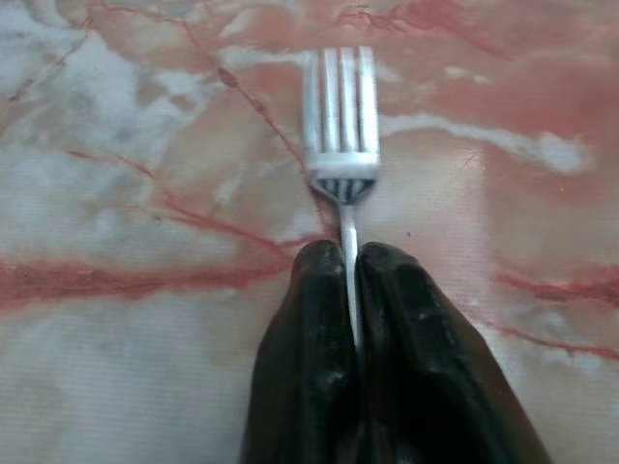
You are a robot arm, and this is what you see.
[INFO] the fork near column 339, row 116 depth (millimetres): 139
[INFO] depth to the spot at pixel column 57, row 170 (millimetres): 132
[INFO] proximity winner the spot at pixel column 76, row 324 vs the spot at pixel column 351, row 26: spot at pixel column 76, row 324
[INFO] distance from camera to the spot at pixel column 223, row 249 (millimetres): 115
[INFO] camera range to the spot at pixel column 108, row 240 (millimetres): 118
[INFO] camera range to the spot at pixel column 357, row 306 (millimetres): 102
